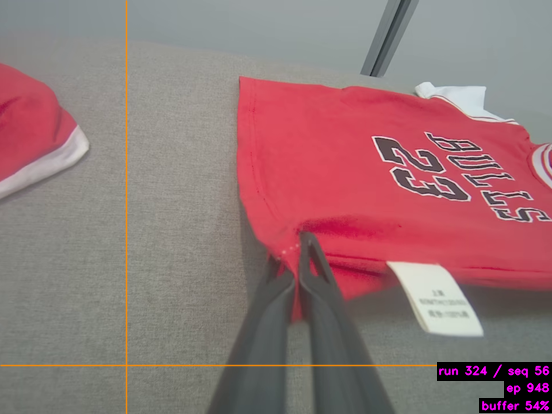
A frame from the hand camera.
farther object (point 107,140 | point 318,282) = point 107,140
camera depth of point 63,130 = 23.3 centimeters
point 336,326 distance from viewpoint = 6.5 centimeters
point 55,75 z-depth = 31.2 centimeters
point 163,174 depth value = 24.0 centimeters
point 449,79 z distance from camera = 73.4 centimeters
